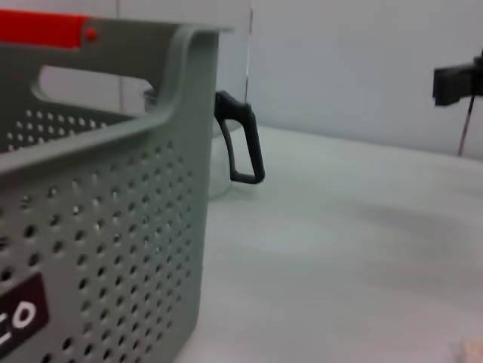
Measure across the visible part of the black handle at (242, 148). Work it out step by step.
True size ~ 10.3 cm
Endpoints: (229, 95), (252, 184)
Size in pixels = sqrt((252 - 229)**2 + (184 - 95)**2) = 92 px
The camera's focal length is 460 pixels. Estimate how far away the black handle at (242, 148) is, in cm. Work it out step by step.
Distance from the camera = focal length * true size / size in pixels = 460 * 10.3 / 92 = 51.5 cm
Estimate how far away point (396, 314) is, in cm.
34.0
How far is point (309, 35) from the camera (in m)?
0.812
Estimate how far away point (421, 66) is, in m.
0.752
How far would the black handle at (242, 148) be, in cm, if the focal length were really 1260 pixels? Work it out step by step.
Distance from the camera = focal length * true size / size in pixels = 1260 * 10.3 / 92 = 141.1 cm
